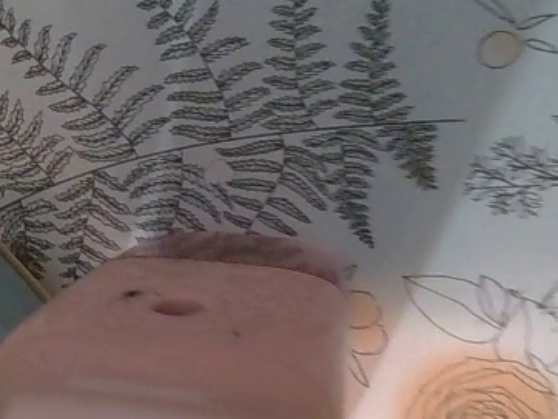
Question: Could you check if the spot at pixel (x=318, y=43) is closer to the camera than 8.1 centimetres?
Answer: Nope.

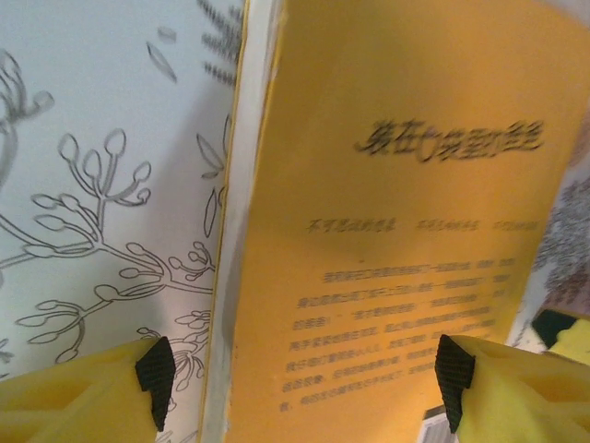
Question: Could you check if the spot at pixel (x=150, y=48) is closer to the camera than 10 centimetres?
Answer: Yep.

